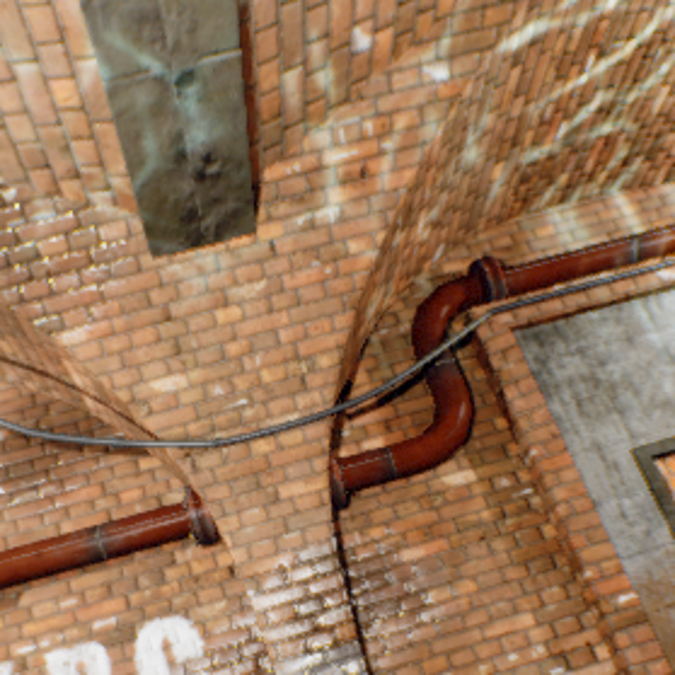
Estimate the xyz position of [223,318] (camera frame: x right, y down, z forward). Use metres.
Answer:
(-0.63, -0.07, 4.28)

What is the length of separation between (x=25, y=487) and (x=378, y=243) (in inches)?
99.8

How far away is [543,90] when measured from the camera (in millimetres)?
4815

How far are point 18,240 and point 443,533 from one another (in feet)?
9.19

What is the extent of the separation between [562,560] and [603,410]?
99cm

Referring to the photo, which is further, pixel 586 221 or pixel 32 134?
pixel 586 221

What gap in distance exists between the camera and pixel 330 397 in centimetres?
439

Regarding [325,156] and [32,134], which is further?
[325,156]

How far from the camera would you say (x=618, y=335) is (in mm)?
5156

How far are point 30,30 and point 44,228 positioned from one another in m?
1.01

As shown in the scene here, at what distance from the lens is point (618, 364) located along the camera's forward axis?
16.5 feet

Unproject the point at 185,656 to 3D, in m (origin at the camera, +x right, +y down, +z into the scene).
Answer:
(-0.85, 1.77, 3.99)

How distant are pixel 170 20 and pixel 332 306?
172 centimetres

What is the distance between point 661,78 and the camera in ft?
16.7

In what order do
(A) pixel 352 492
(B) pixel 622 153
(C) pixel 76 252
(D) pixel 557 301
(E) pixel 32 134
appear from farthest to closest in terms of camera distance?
1. (B) pixel 622 153
2. (D) pixel 557 301
3. (A) pixel 352 492
4. (C) pixel 76 252
5. (E) pixel 32 134

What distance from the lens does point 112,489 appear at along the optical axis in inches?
178

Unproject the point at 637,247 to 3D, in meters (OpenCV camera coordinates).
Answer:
(1.92, -0.51, 5.44)

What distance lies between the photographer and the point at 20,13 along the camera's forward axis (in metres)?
3.13

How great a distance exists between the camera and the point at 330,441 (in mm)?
4728

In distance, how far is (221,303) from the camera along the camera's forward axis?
14.0ft

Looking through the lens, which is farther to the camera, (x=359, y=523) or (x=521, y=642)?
(x=359, y=523)

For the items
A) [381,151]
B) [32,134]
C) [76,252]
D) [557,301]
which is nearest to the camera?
[32,134]

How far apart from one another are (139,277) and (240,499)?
1.31m
